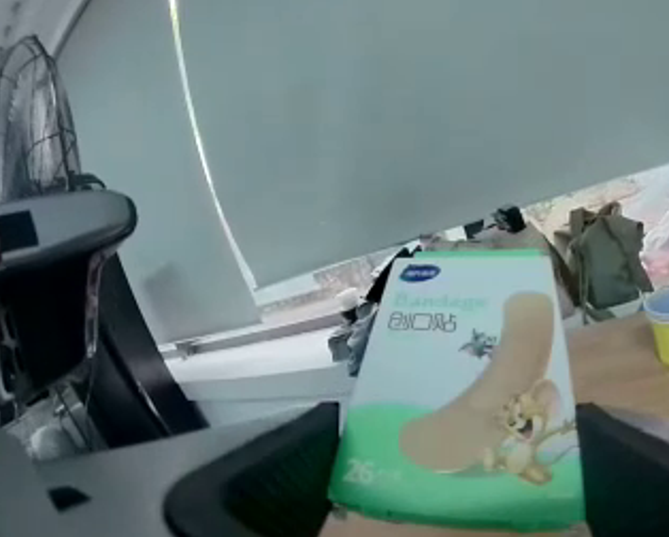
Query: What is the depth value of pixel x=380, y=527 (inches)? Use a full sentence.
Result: The range from the camera to pixel x=380, y=527 is 12 inches.
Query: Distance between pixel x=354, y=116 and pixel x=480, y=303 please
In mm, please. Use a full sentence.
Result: A straight line from pixel x=354, y=116 to pixel x=480, y=303 would be 927 millimetres long.
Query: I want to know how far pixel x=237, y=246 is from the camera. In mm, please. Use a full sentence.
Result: Measured from the camera, pixel x=237, y=246 is 1282 millimetres away.
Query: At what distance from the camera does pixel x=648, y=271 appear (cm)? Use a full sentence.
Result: The range from the camera to pixel x=648, y=271 is 51 centimetres.
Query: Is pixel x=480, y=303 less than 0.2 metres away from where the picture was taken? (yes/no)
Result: yes
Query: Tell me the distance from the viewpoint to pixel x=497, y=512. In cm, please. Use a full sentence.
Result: From the lens, pixel x=497, y=512 is about 6 centimetres away.
